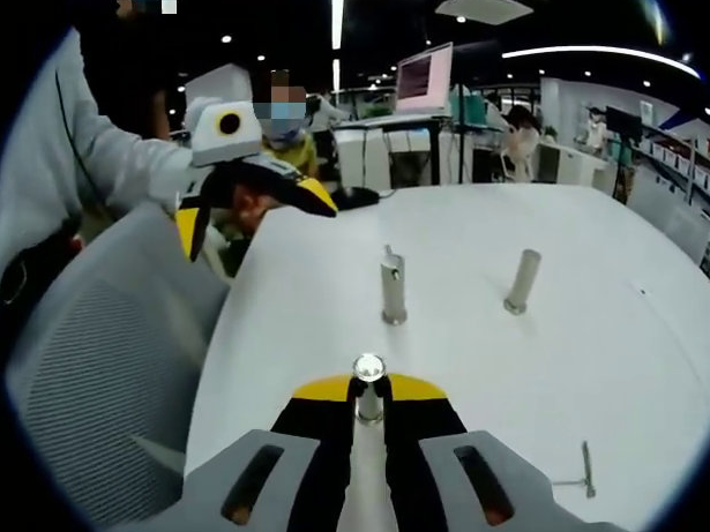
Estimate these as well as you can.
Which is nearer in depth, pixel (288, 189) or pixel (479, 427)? pixel (479, 427)
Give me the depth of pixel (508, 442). 10.8 cm
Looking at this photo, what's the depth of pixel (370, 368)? 10.6 cm
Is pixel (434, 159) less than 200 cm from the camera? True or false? true
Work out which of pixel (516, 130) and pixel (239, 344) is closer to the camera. pixel (239, 344)
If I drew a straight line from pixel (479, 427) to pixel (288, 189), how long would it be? 24.9 cm
